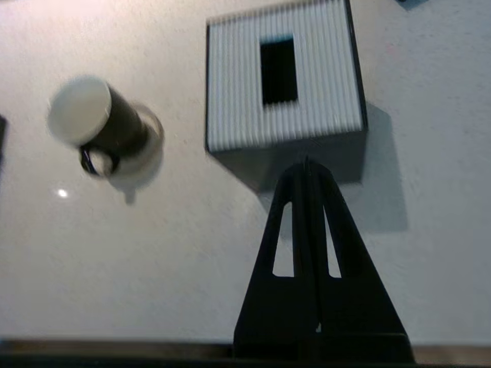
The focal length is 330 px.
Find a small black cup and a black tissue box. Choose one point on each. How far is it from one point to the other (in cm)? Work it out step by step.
Small black cup: pixel (97, 123), depth ~ 37.5 cm
Black tissue box: pixel (282, 81), depth ~ 28.0 cm
Gap in the image plane ~ 21.1 cm
Depth gap = 37.5 - 28.0 = 9.5 cm
Straight-line distance = sqrt(gap in the image plane**2 + depth gap**2) = sqrt(21.1**2 + 9.5**2) = 23.1 cm
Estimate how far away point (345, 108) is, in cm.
25.1
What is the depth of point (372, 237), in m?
0.367
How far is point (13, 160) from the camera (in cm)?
51.2
